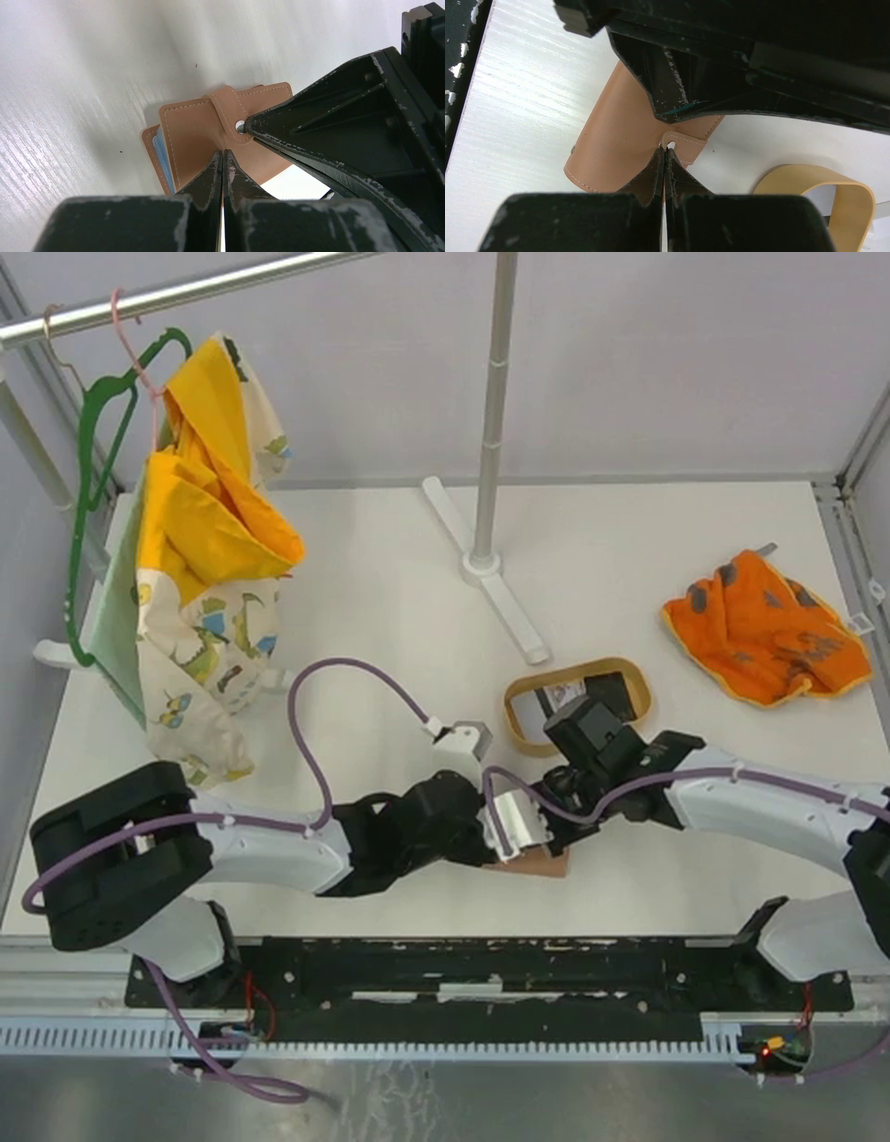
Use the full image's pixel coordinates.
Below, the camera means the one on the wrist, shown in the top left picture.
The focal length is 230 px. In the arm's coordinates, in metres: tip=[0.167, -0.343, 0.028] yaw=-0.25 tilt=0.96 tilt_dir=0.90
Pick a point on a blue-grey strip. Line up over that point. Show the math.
Blue-grey strip: at (161, 152)
Spot straight below the gripper: (208, 150)
Offset right in the image ≈ -0.036 m
Offset up in the image ≈ 0.002 m
Image right, in the arm's axes = (cos(yaw), sin(yaw)) = (cos(-0.25), sin(-0.25)) = (0.969, -0.247)
Image up, in the arm's axes = (-sin(yaw), cos(yaw)) = (0.247, 0.969)
Move = offset right * image right + offset up * image up = -0.036 * (0.969, -0.247) + 0.002 * (0.247, 0.969) = (-0.034, 0.011) m
New position = tip + move = (0.167, -0.343) + (-0.034, 0.011) = (0.133, -0.332) m
Length of the move = sqrt((-0.034)^2 + 0.011^2) = 0.036 m
Lined up before moving (within 0.02 m)? 0.036 >= 0.02, so no
